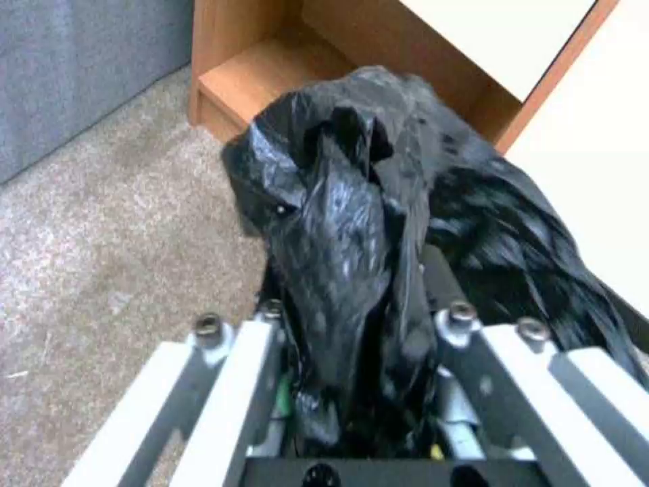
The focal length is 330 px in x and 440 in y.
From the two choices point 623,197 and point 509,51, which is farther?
point 623,197

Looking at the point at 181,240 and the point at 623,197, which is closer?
the point at 181,240

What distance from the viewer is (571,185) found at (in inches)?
24.33

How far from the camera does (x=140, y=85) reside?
501 mm

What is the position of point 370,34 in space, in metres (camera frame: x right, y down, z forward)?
(0.090, -0.296, 0.624)

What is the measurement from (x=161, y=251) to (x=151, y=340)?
9.0cm

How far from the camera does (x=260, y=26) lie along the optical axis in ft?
1.80

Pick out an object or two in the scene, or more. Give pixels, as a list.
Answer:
- crinkly black bag (352,223)

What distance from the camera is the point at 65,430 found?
301 millimetres

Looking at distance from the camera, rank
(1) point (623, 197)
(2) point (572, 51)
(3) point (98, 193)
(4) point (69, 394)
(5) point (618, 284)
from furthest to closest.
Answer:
1. (5) point (618, 284)
2. (1) point (623, 197)
3. (3) point (98, 193)
4. (4) point (69, 394)
5. (2) point (572, 51)

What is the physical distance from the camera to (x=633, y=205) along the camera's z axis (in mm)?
592

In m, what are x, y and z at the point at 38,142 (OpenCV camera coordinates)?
(-0.336, -0.089, 0.387)

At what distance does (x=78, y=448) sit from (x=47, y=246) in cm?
17.5

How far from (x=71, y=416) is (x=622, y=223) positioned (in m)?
0.87

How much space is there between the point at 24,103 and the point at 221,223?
230 mm

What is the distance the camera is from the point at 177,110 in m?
0.53

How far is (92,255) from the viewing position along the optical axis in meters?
0.38

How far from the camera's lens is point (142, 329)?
1.196 ft
